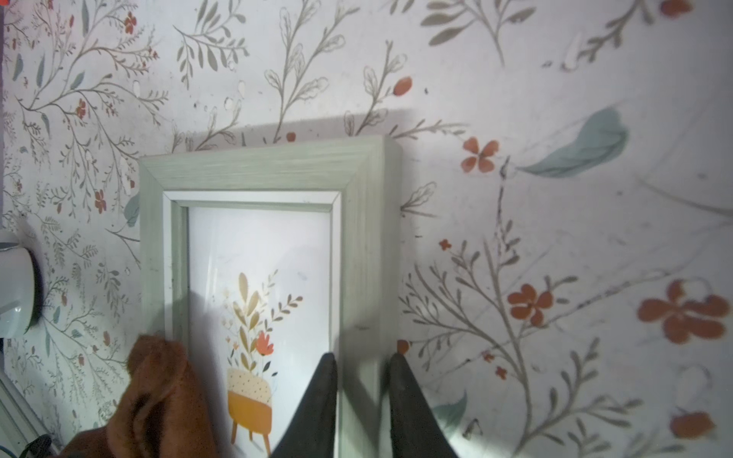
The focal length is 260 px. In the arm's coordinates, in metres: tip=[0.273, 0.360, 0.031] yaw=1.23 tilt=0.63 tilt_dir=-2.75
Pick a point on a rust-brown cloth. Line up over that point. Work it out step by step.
Rust-brown cloth: pixel (159, 425)
Where the gripper would land: (366, 369)
Gap right in the image ≈ -0.109 m
Gap up in the image ≈ -0.046 m
Image right, in the arm's axes = (cos(yaw), sin(yaw)) = (cos(1.23), sin(1.23)) = (0.334, 0.942)
Image up, in the arm's axes = (-sin(yaw), cos(yaw)) = (-0.942, 0.334)
Move = gap right × image right + gap up × image up = -0.109 × (0.334, 0.942) + (-0.046) × (-0.942, 0.334) = (0.007, -0.118) m
Goal = tip + move = (0.273, 0.360) + (0.007, -0.118) = (0.280, 0.242) m
Length of the move = √(0.007² + (-0.118)²) = 0.118 m
Lined up before moving (within 0.02 m)? 0.118 ≥ 0.02, so no
